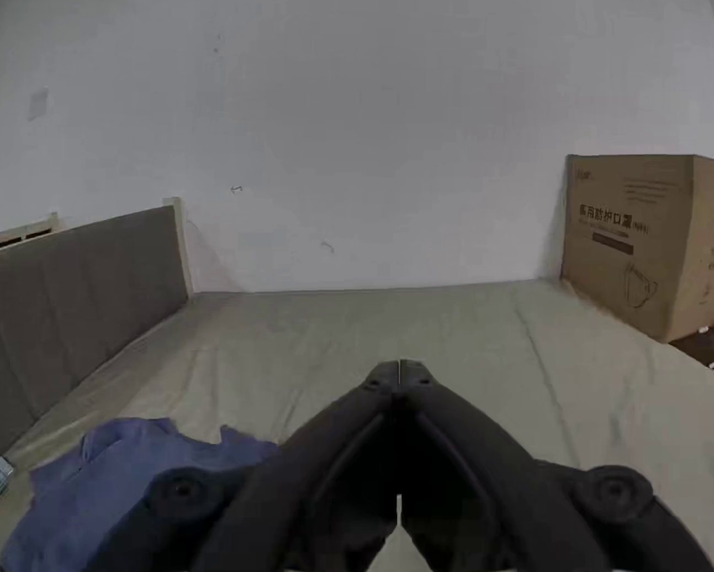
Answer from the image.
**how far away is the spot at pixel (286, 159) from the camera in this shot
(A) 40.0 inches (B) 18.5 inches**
A

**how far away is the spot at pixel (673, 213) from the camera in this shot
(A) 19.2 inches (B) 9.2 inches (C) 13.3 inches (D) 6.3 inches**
A

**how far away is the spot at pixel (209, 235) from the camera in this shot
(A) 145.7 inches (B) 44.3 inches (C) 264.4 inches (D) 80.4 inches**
B

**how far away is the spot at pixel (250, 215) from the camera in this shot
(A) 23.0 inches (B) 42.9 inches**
B

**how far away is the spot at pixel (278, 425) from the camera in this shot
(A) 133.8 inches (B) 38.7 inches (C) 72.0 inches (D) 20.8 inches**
D

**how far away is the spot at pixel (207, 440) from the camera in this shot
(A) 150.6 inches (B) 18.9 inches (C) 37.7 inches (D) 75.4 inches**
B

